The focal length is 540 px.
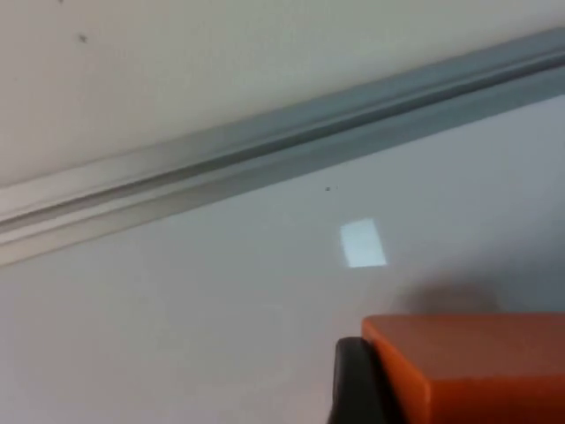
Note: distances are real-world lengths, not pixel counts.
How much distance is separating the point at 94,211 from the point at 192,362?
4.9cm

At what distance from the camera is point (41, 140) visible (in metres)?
0.140

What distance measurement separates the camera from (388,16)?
0.153 meters

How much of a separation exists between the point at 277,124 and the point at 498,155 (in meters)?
0.066

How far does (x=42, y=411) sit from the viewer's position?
0.473 feet

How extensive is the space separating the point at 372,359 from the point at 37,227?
3.58 inches

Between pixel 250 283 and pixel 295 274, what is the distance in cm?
1.3

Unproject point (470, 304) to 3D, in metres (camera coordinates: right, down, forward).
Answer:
(0.055, 0.025, 0.163)

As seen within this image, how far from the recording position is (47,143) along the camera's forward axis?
0.140 m

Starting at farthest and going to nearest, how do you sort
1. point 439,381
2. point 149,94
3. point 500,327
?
point 149,94 → point 500,327 → point 439,381

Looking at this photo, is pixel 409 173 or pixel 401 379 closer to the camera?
pixel 401 379

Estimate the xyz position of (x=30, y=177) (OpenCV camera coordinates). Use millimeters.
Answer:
(-65, -11, 138)

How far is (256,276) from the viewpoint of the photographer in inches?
5.93

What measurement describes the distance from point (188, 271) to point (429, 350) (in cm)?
7.2

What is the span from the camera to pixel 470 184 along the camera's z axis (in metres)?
0.159

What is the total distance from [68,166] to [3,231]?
2.3 centimetres

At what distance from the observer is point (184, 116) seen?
0.145m

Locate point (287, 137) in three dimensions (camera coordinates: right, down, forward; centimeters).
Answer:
(0.1, -2.3, 14.8)

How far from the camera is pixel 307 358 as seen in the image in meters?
0.156

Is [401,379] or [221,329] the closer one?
[401,379]

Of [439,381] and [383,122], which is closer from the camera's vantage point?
[439,381]

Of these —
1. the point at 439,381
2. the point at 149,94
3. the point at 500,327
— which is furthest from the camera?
the point at 149,94

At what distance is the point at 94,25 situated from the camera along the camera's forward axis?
0.140 meters
